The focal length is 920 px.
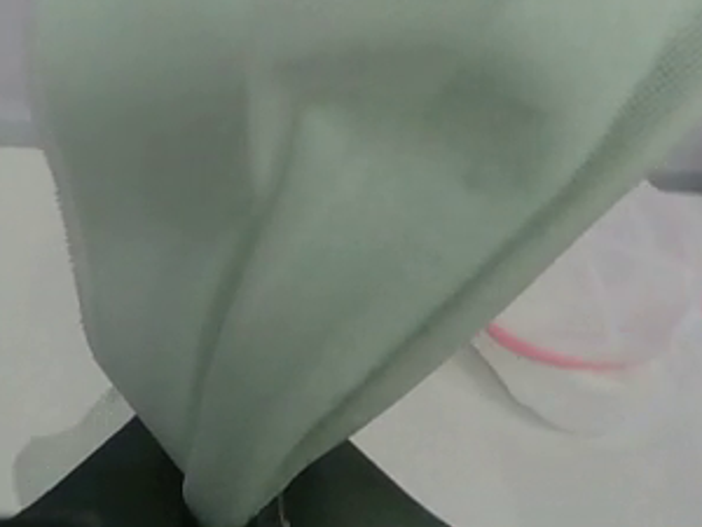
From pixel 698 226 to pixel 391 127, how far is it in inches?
32.14

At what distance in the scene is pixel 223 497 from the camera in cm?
8.7

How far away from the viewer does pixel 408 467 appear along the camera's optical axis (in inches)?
22.59

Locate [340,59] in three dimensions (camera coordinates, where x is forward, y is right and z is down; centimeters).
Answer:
(8.3, -0.1, -1.8)

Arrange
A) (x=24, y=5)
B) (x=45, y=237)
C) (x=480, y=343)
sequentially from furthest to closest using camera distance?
(x=480, y=343), (x=45, y=237), (x=24, y=5)

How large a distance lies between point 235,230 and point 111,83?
0.061ft

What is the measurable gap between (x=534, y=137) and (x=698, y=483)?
0.658m

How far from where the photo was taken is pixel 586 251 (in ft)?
1.954

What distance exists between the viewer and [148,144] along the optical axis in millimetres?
86

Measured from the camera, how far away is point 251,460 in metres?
0.087

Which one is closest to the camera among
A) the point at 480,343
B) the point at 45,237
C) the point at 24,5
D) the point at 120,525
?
the point at 120,525

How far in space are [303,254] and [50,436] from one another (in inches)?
17.10

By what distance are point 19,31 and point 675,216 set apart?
0.431 meters

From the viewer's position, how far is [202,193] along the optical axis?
0.086m

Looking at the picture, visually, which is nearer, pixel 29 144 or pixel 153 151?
pixel 153 151

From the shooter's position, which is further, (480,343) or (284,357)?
(480,343)

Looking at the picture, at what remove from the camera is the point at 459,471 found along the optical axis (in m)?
0.589

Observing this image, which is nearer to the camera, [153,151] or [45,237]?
[153,151]

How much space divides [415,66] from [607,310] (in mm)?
526

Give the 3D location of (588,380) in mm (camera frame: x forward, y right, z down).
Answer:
(625, 153, 76)

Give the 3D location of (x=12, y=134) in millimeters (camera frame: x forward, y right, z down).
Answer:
(572, -220, -84)

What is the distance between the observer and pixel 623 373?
0.631 meters

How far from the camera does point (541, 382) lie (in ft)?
2.009
